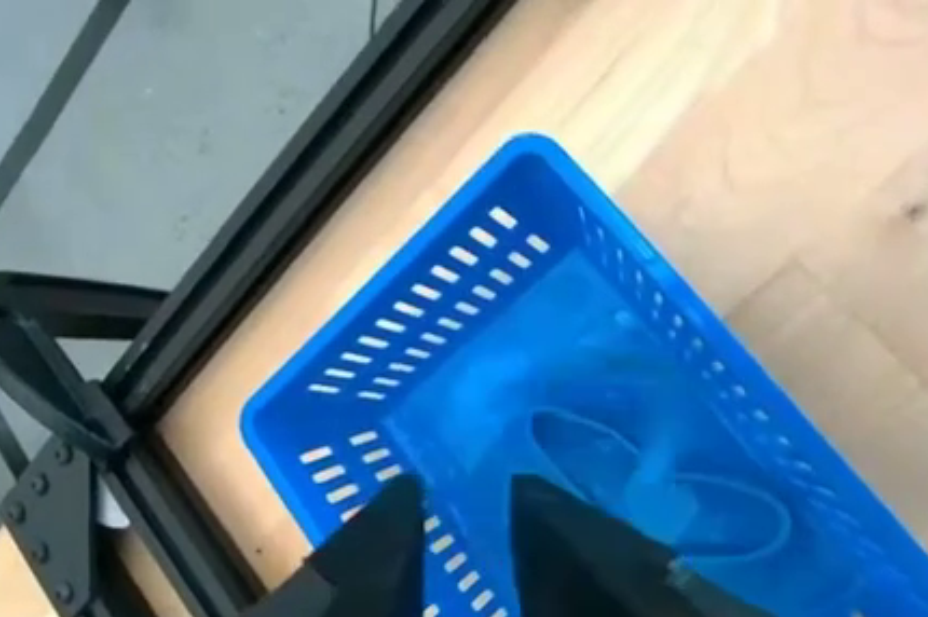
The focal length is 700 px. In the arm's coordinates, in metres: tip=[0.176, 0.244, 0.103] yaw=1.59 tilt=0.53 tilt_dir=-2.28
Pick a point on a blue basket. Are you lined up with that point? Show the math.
Blue basket: pixel (525, 354)
Spot straight below the gripper: (588, 456)
Error right in the image ≈ -0.018 m
Error up in the image ≈ 0.031 m
Image right, in the arm's axes = (cos(yaw), sin(yaw)) = (cos(1.59), sin(1.59)) = (-0.019, 1.000)
Image up, in the arm's axes = (-sin(yaw), cos(yaw)) = (-1.000, -0.019)
Move = error right × image right + error up × image up = -0.018 × (-0.019, 1.000) + 0.031 × (-1.000, -0.019) = (-0.031, -0.019) m
Goal = tip + move = (0.176, 0.244) + (-0.031, -0.019) = (0.145, 0.225) m
Distance to move = √((-0.031)² + (-0.019)²) = 0.036 m
Lined up (within 0.02 m)? 0.036 ≥ 0.02, so no
